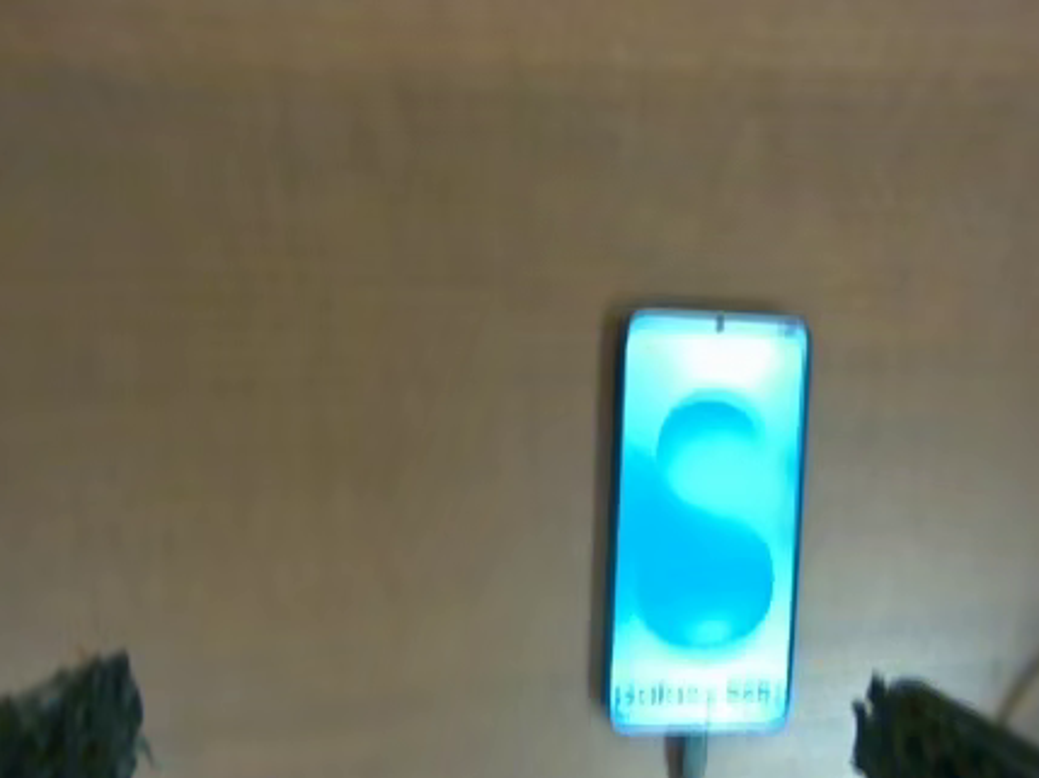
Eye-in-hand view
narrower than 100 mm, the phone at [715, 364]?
yep
